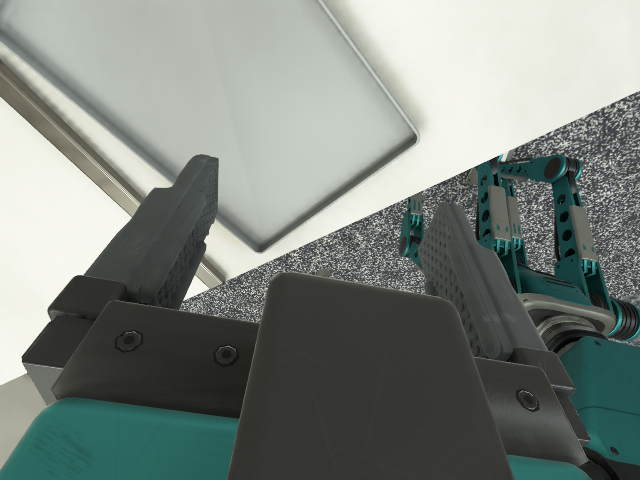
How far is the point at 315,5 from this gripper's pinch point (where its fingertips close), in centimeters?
31.7

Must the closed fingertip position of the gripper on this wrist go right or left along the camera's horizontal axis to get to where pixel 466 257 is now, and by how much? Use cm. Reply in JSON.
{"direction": "right", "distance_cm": 4.9}

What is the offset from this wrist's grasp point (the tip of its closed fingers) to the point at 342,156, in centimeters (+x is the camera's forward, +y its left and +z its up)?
(31.7, -2.7, 9.7)

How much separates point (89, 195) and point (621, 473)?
29.93 inches

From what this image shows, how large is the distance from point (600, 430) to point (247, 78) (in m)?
0.586

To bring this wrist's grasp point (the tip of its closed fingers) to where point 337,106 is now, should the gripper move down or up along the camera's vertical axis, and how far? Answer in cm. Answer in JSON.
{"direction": "up", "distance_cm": 14.9}

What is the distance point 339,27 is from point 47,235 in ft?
1.894

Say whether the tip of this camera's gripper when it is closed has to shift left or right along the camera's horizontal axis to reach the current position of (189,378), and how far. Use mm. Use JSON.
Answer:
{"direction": "left", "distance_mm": 26}

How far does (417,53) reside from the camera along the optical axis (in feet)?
1.308

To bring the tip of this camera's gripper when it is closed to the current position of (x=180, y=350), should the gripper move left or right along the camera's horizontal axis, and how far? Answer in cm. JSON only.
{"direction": "left", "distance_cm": 2.9}

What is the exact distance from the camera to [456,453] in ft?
0.129

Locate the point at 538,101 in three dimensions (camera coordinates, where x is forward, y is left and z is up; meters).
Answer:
(0.421, -0.259, 0.164)

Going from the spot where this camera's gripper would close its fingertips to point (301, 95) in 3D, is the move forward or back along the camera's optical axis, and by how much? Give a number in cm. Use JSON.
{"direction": "forward", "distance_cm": 27.3}

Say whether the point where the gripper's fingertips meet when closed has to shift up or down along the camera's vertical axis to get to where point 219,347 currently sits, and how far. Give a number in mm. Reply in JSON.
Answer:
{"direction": "down", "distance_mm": 35}

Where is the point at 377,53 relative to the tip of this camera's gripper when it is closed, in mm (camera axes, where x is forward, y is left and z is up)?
(244, -62, 196)

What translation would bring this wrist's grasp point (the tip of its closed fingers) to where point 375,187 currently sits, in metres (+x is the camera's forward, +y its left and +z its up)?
(0.347, -0.076, 0.060)

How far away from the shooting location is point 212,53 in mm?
408

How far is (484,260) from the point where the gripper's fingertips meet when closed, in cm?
6.8

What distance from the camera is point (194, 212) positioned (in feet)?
0.379

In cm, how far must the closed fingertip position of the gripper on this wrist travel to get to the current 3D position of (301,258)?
156.9
